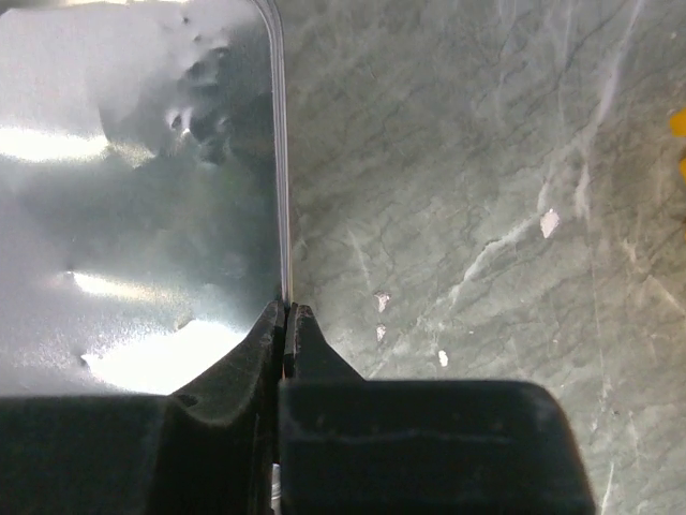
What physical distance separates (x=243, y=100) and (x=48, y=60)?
0.273 feet

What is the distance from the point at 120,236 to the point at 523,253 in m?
0.18

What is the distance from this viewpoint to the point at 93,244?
0.20 meters

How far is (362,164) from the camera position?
0.20 metres

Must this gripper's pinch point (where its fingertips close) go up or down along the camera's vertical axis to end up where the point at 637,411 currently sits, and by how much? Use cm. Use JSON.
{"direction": "down", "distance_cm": 5.4}

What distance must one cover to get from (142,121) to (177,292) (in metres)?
0.08

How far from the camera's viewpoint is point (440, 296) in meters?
0.21

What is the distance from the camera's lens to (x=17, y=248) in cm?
20.6

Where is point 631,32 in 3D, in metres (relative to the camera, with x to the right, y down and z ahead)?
(0.109, -0.086, 0.183)

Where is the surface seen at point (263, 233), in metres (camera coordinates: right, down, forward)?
(-0.036, -0.011, 0.204)

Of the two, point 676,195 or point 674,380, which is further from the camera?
point 674,380

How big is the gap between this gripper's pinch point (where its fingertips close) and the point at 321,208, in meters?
0.07

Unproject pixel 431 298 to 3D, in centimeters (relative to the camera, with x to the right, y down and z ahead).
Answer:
(3.9, 1.8, 21.2)

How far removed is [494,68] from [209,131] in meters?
0.12

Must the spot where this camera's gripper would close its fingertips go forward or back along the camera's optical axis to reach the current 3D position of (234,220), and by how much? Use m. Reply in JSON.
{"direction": "forward", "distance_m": 0.054}

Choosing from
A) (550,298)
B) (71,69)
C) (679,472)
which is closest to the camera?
(71,69)

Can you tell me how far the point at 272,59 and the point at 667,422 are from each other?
0.793 feet

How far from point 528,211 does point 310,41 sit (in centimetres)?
11.4

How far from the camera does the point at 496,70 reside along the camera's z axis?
0.613 ft

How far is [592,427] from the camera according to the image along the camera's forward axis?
0.23 m

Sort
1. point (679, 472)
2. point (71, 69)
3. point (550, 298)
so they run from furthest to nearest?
point (679, 472)
point (550, 298)
point (71, 69)

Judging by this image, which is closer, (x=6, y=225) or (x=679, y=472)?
(x=6, y=225)

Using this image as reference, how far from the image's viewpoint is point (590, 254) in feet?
0.68

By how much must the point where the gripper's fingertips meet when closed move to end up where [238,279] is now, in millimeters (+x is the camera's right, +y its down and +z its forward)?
(-31, -8, 61)

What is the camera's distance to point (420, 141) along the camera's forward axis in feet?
0.64

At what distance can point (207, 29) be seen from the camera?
0.18 m
